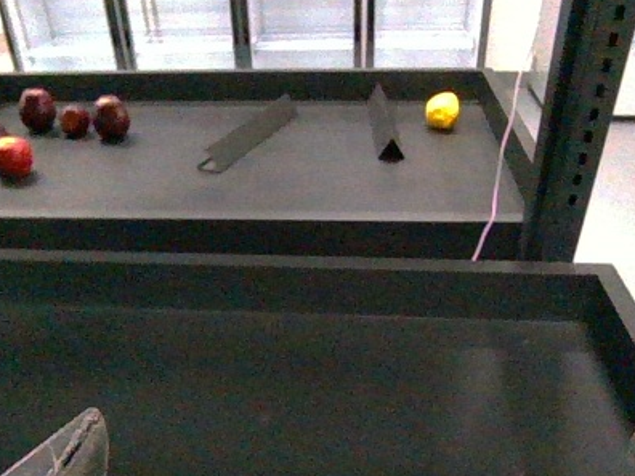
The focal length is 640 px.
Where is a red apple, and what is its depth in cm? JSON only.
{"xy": [12, 157], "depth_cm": 114.8}
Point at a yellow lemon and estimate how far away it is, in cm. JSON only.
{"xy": [441, 106], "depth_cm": 128.9}
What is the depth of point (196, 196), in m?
1.074
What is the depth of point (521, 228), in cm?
82.5
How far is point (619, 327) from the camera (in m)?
0.680
